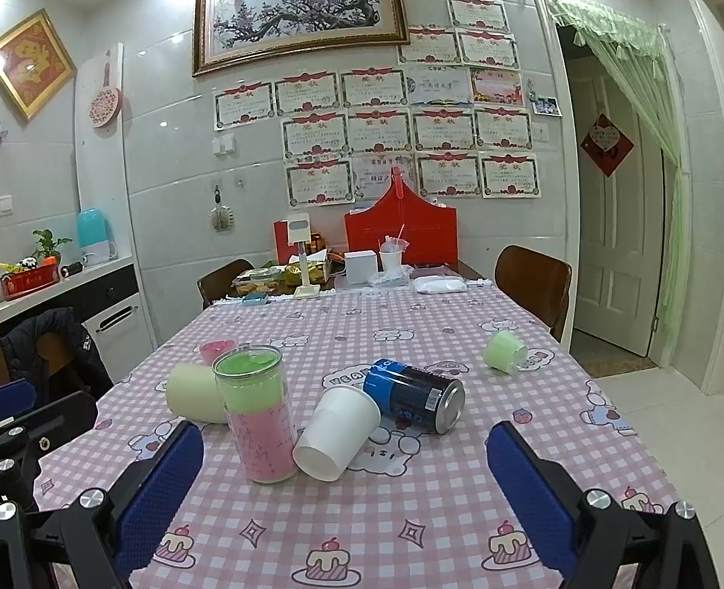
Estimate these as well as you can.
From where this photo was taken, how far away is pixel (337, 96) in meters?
1.35 meters
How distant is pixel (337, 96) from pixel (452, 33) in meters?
0.61 meters
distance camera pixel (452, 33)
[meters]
1.24 meters
